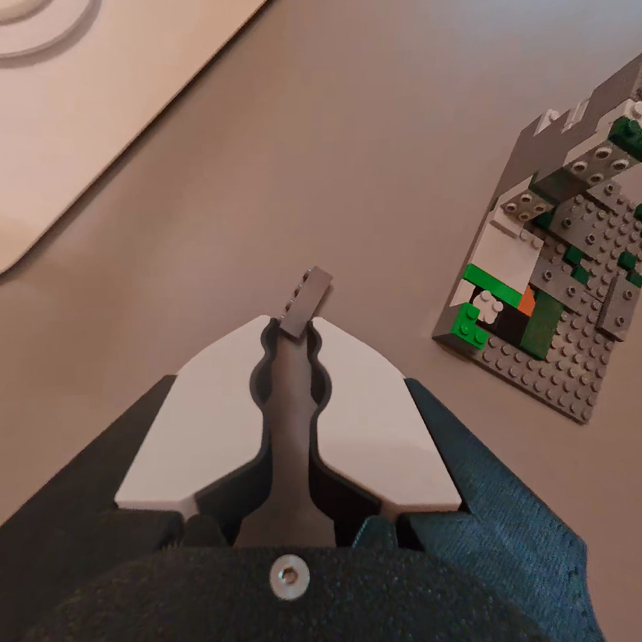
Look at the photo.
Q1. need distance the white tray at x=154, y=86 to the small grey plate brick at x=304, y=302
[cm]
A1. 11.0 cm.

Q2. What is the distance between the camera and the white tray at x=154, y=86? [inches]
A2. 5.7 in.

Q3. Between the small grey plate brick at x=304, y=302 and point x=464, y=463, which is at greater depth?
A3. The small grey plate brick at x=304, y=302.

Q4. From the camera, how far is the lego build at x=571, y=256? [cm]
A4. 19.2 cm.

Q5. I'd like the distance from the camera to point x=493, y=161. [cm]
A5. 19.4 cm.

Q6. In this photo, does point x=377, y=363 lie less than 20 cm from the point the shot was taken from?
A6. Yes.

